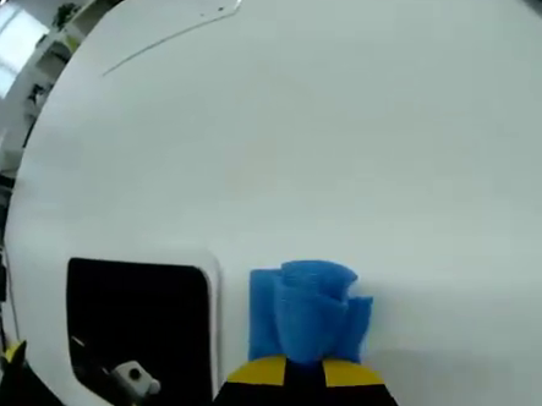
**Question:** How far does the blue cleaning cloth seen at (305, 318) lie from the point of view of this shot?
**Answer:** Depth: 10.1 cm.

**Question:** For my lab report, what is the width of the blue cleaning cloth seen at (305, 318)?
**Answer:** That'd be about 5.6 cm.

